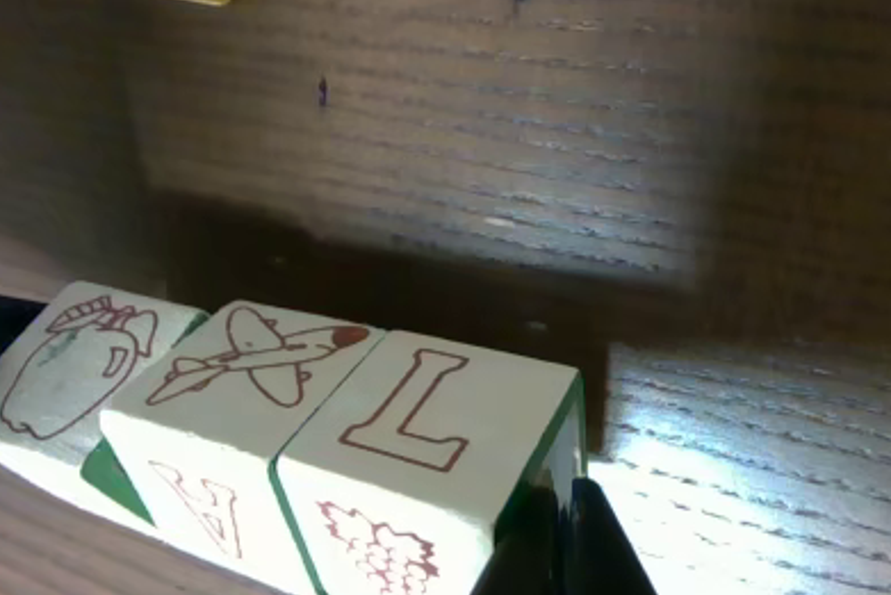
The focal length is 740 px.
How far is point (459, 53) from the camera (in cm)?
11.7
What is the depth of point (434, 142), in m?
0.121
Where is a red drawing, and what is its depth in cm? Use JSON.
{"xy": [101, 333], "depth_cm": 12.3}
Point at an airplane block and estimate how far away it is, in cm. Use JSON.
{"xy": [201, 422], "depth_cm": 9.6}
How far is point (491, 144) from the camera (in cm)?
11.8
